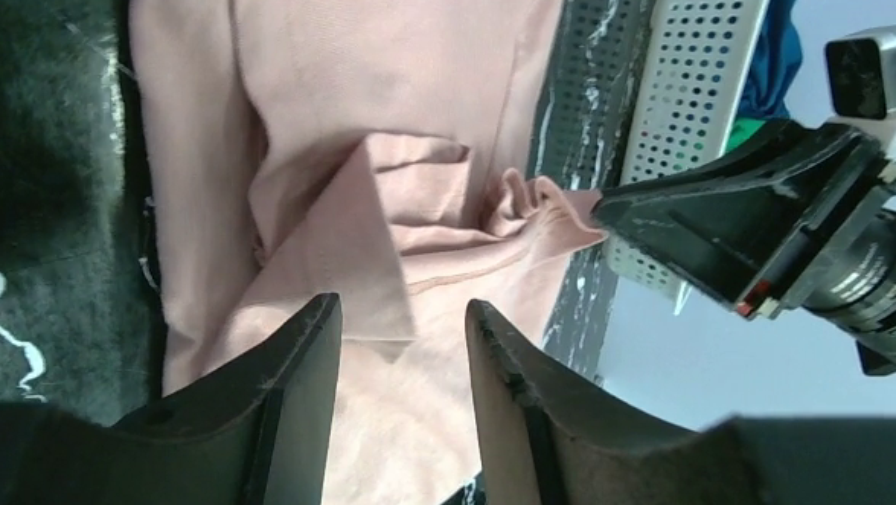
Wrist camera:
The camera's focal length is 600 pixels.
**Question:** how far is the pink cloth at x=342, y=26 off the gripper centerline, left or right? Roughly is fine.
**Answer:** left by 2 centimetres

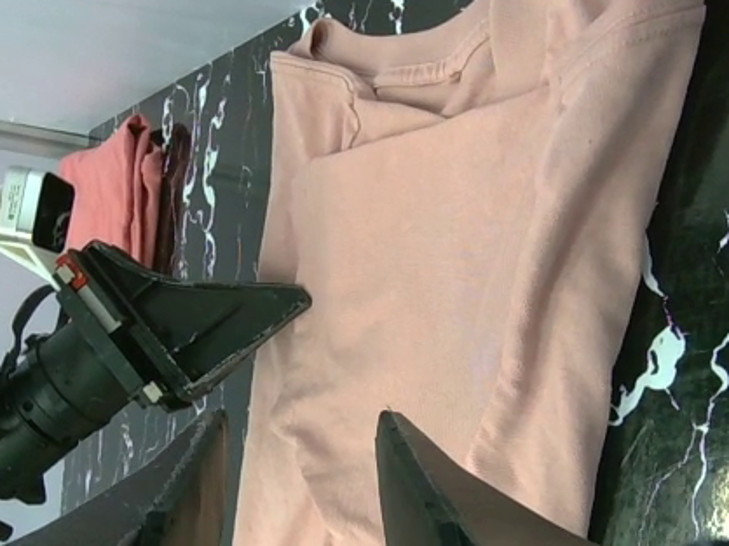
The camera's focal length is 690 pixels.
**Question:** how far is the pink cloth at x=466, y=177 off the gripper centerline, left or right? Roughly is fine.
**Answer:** right by 7 centimetres

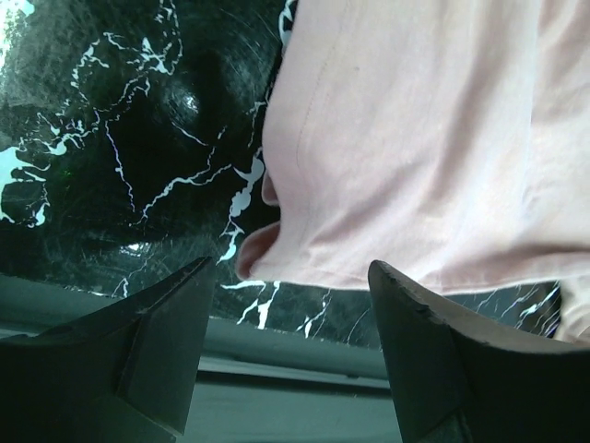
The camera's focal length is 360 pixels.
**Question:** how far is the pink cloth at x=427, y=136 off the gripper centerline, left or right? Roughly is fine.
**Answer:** right by 7 centimetres

